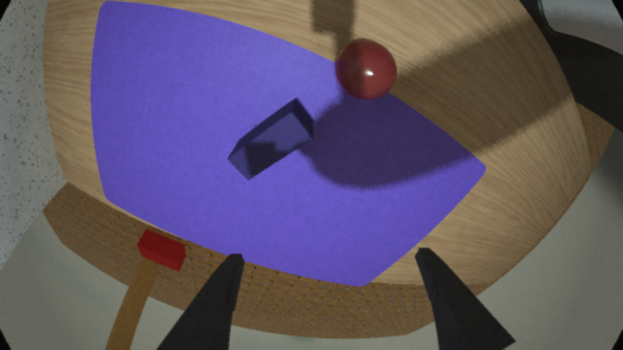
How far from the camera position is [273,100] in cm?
22.1

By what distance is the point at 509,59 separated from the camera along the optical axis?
0.170m

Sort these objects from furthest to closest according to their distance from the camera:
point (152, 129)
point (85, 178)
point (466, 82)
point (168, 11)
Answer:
point (85, 178), point (152, 129), point (466, 82), point (168, 11)

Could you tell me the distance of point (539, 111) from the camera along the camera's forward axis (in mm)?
203

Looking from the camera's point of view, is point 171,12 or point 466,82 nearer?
point 171,12

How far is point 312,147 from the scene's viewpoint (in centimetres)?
25.4

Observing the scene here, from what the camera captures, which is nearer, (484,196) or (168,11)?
(168,11)

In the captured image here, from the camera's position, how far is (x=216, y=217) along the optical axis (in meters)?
0.324

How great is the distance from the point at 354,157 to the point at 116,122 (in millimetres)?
351

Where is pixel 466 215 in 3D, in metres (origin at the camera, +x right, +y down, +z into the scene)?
(0.293, 0.076, 0.330)

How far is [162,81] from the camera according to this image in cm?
19.8

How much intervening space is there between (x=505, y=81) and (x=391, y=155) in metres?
0.204

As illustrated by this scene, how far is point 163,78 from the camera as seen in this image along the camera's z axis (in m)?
0.196

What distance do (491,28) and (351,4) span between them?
0.179m

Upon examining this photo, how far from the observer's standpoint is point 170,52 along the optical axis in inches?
7.07

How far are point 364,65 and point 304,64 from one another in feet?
0.241

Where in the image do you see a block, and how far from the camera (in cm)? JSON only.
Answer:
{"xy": [273, 140], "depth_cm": 19.6}

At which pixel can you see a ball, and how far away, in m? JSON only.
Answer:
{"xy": [366, 70], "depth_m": 0.151}

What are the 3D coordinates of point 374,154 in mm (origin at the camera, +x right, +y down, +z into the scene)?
(78, -26, 259)
